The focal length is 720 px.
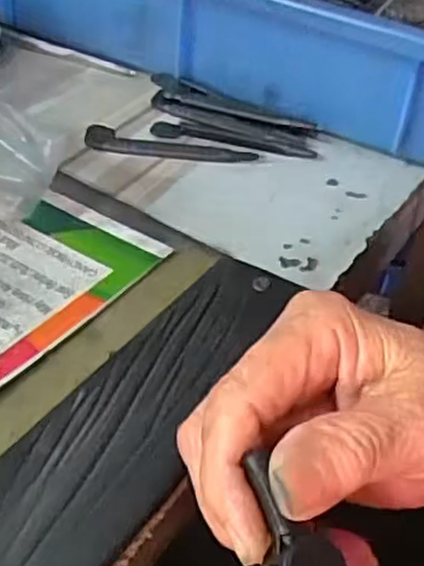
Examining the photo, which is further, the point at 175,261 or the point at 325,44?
the point at 325,44

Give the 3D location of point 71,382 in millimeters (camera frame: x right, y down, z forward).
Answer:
(-54, 38, 270)

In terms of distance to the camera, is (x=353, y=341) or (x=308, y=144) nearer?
(x=353, y=341)

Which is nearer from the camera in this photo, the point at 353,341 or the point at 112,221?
the point at 353,341

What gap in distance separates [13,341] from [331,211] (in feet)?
0.606

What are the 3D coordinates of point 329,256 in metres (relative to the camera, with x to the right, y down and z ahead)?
(0.057, -0.012, 0.350)

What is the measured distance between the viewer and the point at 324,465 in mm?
183

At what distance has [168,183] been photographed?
1.284ft

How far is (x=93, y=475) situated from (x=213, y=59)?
31.3 centimetres

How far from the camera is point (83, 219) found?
0.356m

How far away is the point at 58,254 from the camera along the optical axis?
1.085 feet

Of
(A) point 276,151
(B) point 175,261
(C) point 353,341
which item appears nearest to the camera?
(C) point 353,341

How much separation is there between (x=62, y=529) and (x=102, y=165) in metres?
0.234

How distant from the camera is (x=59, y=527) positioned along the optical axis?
213 mm

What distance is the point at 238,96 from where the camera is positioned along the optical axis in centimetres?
47.0

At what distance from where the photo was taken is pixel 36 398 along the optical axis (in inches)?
10.32

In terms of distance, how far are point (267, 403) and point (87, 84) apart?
1.146 ft

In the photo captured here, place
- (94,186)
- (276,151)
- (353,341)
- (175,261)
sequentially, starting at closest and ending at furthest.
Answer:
(353,341) < (175,261) < (94,186) < (276,151)

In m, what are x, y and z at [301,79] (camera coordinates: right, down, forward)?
(0.054, -0.124, 0.440)

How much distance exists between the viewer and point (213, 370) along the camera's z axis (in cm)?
27.0

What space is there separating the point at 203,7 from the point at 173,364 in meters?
0.259

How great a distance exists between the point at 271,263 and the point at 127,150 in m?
0.124

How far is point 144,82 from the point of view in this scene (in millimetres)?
491
